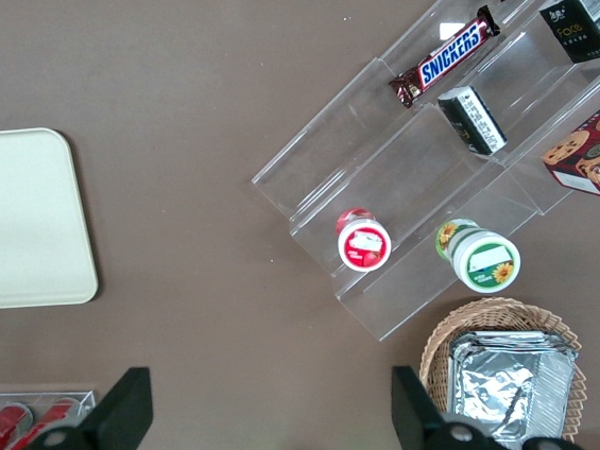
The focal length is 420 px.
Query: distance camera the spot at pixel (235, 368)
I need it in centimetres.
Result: 65.1 centimeters
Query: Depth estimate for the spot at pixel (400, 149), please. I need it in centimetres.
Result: 56.0 centimeters
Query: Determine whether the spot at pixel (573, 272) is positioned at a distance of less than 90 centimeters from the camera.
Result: Yes
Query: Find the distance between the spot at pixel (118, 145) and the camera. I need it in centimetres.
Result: 57.5 centimeters
